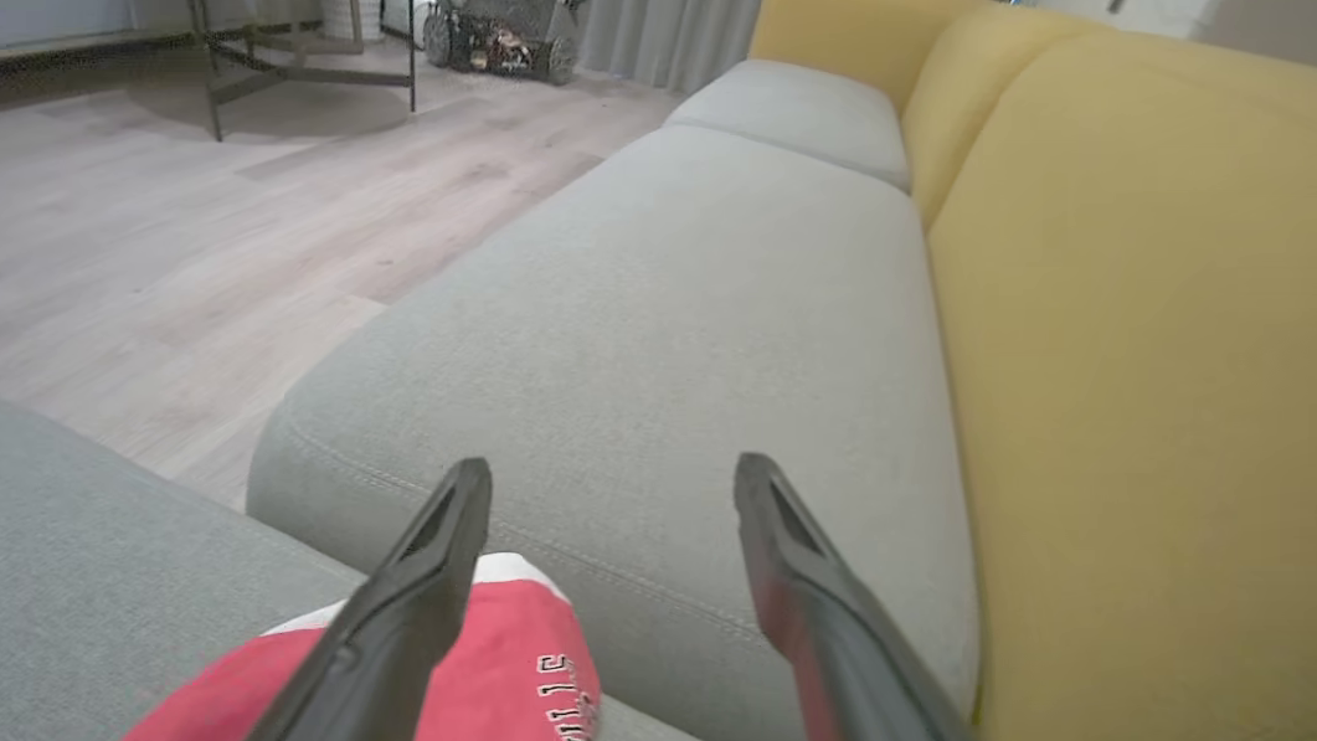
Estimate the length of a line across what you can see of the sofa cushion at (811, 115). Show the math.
Physical size ≈ 50.8 cm
Endpoints: (706, 86), (901, 141)
Apparent size = √((901 - 706)² + (141 - 86)²) = 203 px
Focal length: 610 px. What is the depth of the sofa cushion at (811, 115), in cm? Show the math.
Depth = focal length · physical size / apparent size = 610 · 50.8 / 203 = 152.7 cm
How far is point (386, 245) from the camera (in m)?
1.37
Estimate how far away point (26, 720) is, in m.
0.23
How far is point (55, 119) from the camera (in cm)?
158.3
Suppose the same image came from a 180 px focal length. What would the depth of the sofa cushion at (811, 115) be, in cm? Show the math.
Depth = focal length · physical size / apparent size = 180 · 50.8 / 203 = 45.0 cm
